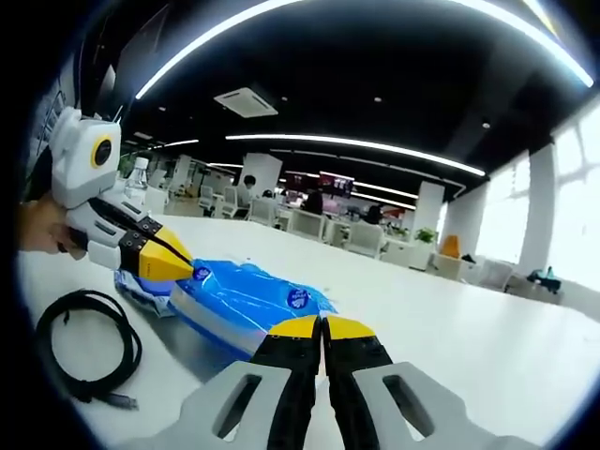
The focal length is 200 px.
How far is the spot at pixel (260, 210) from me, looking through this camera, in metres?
3.191 metres.
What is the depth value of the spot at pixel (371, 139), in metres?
3.972 metres.
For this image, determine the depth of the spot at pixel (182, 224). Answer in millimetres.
598 millimetres.
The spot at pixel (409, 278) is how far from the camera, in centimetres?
66.3 centimetres.
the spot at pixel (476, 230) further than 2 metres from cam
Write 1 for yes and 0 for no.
1
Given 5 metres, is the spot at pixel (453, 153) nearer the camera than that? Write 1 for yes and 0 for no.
1
